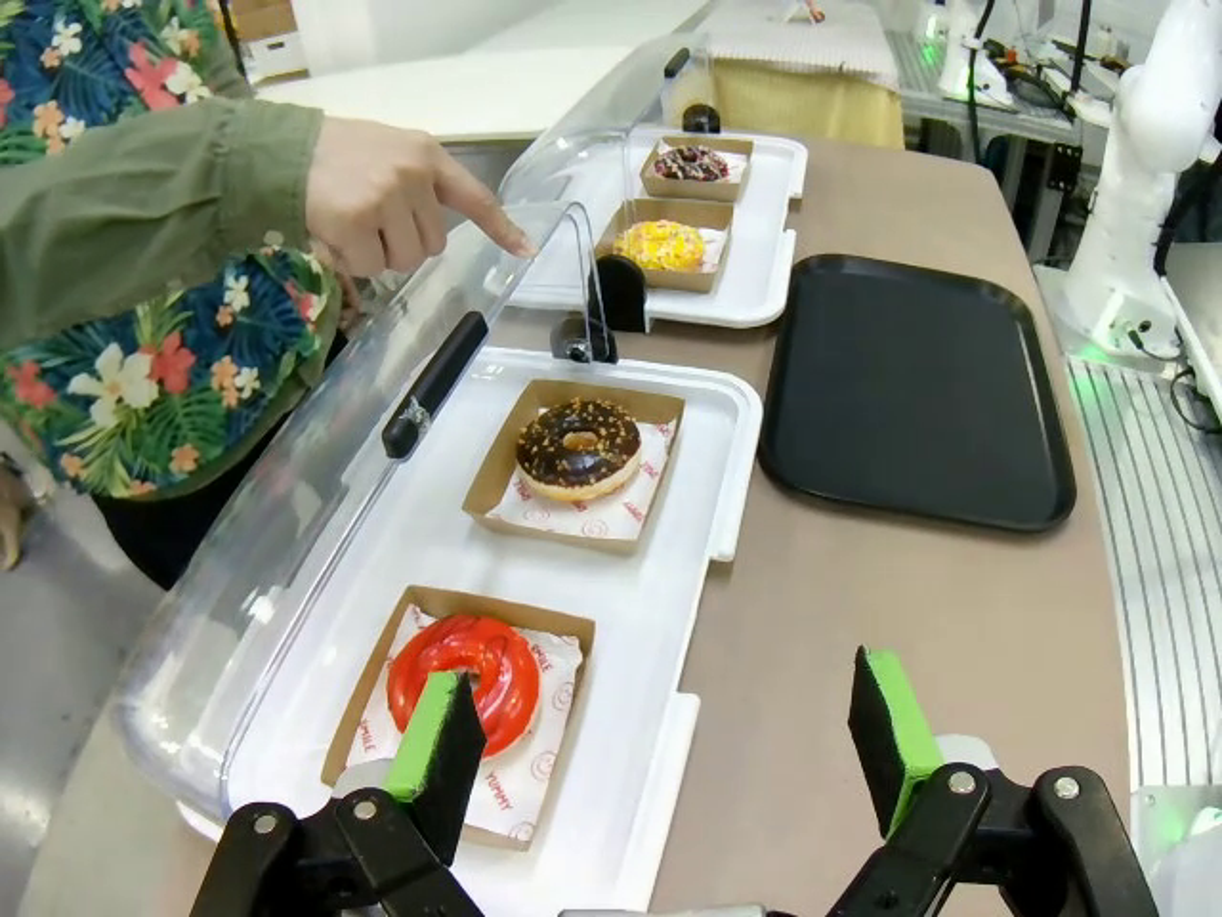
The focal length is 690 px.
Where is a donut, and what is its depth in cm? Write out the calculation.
Position in the image: (579, 449)
Edges: (516, 450), (640, 450)
Apparent size = 640 - 516 = 124 px
Actual size: about 9.3 cm
Distance from the camera = focal length * actual size / apparent size = 690 * 9.3 / 124 = 51.8 cm
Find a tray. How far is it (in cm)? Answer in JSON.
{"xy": [596, 851], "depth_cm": 34.1}
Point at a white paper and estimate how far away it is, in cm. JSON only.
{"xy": [516, 778], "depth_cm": 37.2}
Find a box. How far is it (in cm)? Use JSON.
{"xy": [545, 392], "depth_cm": 56.4}
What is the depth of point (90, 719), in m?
1.31
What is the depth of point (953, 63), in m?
1.33
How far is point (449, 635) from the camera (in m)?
0.40
